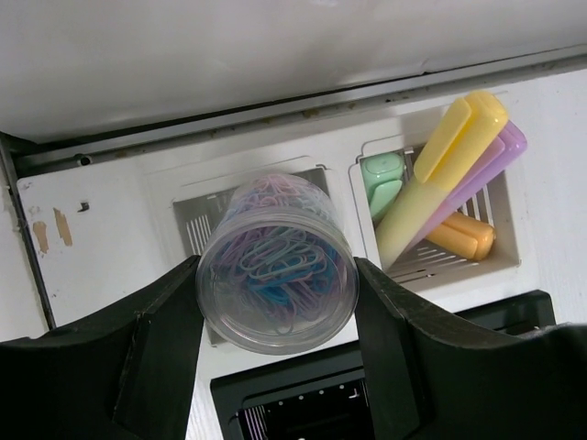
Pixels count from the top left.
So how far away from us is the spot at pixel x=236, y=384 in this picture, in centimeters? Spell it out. eighteen centimetres
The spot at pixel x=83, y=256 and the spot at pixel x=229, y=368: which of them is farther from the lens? the spot at pixel x=83, y=256
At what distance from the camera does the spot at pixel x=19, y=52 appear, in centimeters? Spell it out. nineteen centimetres
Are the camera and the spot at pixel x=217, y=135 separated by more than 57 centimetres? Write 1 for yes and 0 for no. 0
